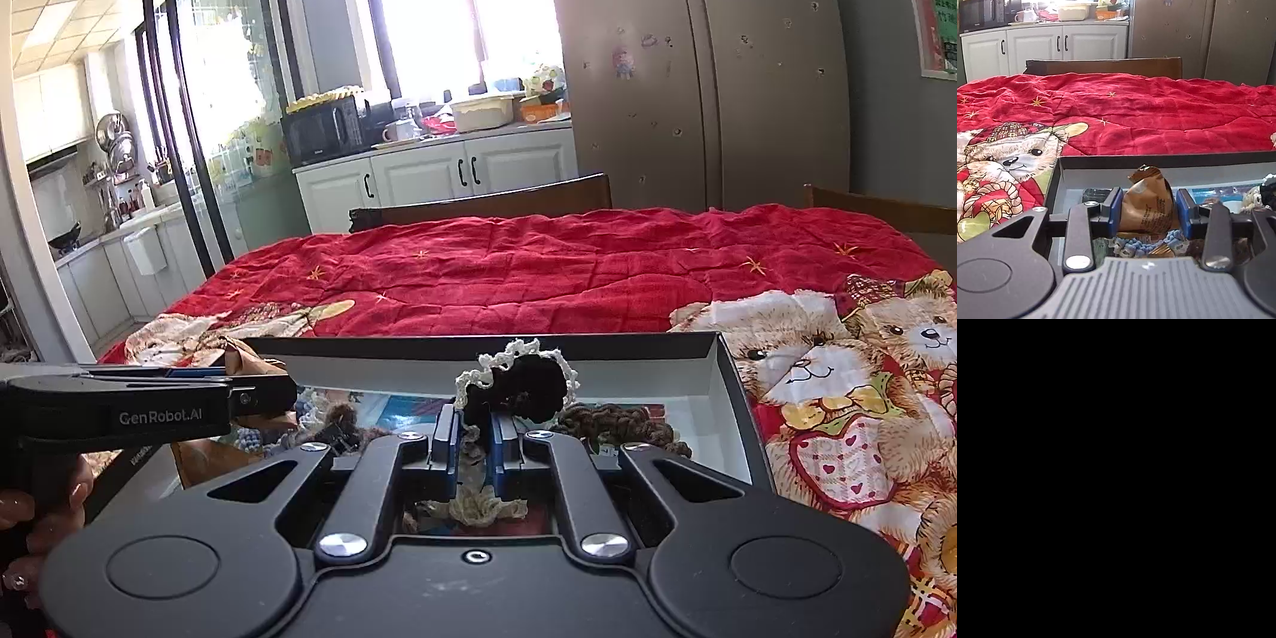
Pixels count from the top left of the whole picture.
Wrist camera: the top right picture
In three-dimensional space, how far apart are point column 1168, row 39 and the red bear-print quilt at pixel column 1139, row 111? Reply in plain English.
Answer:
Straight-line distance, point column 1168, row 39 to the red bear-print quilt at pixel column 1139, row 111: 101.5 cm.
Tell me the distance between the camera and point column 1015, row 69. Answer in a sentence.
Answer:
As far as I can tell, point column 1015, row 69 is 161.3 cm from the camera.
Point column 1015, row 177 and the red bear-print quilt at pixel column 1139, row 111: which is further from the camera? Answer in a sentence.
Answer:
As for point column 1015, row 177 and the red bear-print quilt at pixel column 1139, row 111, the farther away is the red bear-print quilt at pixel column 1139, row 111.
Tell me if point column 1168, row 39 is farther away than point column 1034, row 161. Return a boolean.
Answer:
true
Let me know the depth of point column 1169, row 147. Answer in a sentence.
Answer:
The scene depth at point column 1169, row 147 is 30.0 cm.
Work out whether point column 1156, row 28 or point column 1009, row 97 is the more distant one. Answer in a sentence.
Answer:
Of point column 1156, row 28 and point column 1009, row 97, the one farther from the camera is point column 1156, row 28.
